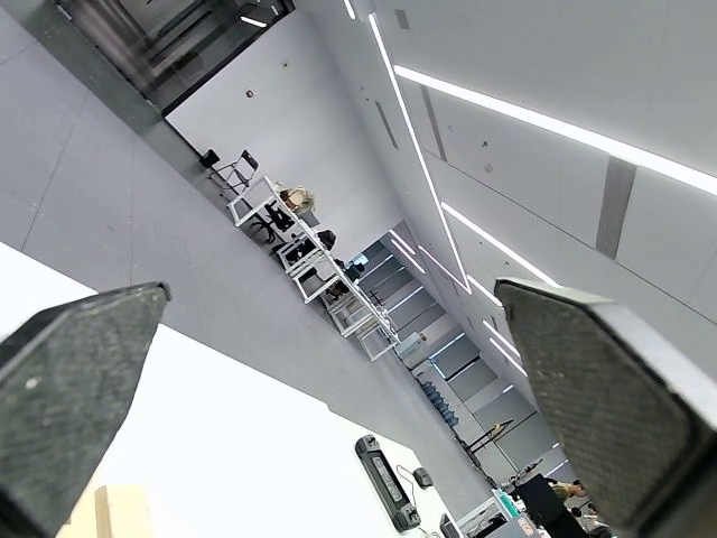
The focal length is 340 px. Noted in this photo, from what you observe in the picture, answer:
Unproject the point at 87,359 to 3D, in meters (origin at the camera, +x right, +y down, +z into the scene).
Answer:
(-0.050, 0.015, 0.064)

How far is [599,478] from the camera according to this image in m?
0.06

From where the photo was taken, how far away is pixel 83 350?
2.46 inches

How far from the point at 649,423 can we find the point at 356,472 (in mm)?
781

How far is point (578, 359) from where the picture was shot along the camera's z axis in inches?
2.52

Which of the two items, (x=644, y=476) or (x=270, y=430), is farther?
(x=270, y=430)

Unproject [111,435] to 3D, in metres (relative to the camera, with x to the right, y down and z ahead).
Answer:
(-0.052, 0.034, 0.074)

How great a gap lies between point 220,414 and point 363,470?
0.44m

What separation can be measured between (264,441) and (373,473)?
383 mm

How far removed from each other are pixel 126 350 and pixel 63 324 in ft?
0.07

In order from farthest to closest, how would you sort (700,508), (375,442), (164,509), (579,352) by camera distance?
(375,442) → (164,509) → (579,352) → (700,508)

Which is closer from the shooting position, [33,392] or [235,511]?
[33,392]

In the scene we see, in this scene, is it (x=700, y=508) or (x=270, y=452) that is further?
(x=270, y=452)

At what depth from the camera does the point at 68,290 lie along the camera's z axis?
36.5 cm

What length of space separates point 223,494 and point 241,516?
3.1cm

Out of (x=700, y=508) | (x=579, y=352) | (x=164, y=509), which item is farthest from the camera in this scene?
(x=164, y=509)

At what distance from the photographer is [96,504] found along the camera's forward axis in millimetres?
241

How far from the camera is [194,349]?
0.50 metres

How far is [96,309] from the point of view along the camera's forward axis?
0.07 m

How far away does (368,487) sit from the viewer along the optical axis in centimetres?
72.8

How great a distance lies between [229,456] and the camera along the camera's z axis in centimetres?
41.9

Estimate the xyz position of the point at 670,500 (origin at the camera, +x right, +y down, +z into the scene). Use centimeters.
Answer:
(4.5, 3.1, 4.7)

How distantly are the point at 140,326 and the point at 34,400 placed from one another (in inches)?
1.29
